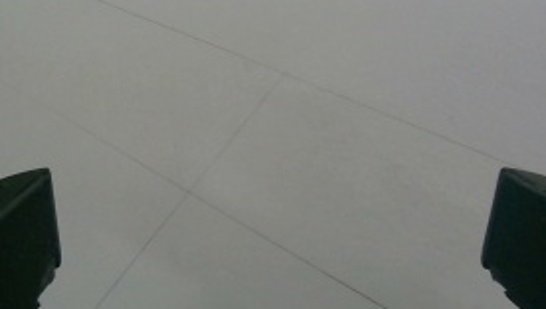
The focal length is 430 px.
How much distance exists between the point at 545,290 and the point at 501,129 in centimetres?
16.5

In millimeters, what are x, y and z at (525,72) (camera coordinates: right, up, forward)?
(137, 45, 250)

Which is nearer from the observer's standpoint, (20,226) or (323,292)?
(20,226)

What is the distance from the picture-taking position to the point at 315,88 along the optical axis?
250 millimetres

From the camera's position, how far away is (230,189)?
216 mm

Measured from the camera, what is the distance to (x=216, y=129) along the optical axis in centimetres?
23.7

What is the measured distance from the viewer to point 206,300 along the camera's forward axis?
0.186 meters

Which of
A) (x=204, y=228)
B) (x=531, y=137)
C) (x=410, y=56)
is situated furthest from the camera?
(x=410, y=56)

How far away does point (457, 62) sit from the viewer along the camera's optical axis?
0.257 m

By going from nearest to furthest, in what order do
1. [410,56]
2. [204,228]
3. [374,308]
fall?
1. [374,308]
2. [204,228]
3. [410,56]

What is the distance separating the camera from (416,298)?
0.608 feet

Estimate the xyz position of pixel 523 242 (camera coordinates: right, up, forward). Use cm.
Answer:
(4.7, -1.7, 8.7)

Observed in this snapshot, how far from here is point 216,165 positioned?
0.735 feet

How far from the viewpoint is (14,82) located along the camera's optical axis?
264mm

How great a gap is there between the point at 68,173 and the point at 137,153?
0.039 m

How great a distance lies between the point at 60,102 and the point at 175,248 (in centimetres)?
12.6

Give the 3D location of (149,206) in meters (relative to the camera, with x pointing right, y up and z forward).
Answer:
(-0.063, -0.027, 0.212)

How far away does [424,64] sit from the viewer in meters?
0.257

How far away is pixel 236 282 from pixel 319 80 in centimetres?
12.6

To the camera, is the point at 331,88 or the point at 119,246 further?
the point at 331,88

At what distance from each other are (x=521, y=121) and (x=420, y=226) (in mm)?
83

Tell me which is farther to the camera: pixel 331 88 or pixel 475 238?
pixel 331 88

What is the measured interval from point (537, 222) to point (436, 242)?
120 mm
